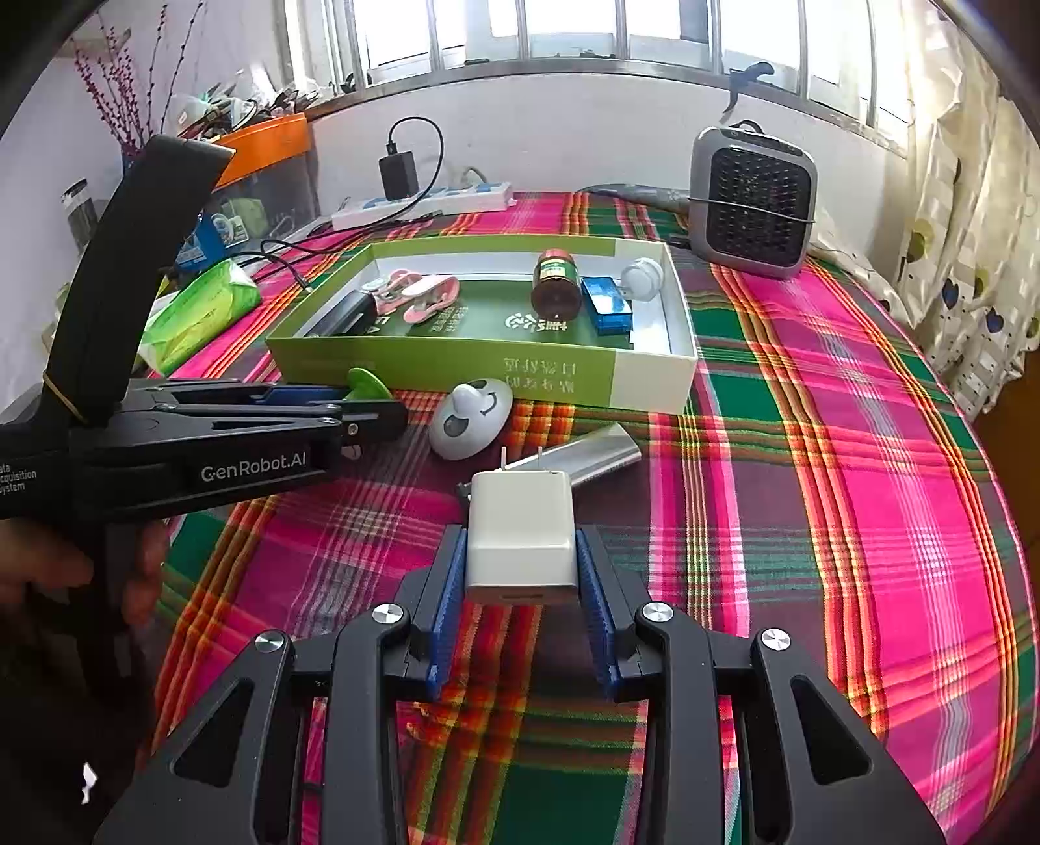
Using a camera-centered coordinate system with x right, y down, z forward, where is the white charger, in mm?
[1, 34, 109]
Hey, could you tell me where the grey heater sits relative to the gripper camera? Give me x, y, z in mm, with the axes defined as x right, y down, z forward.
[195, -209, 239]
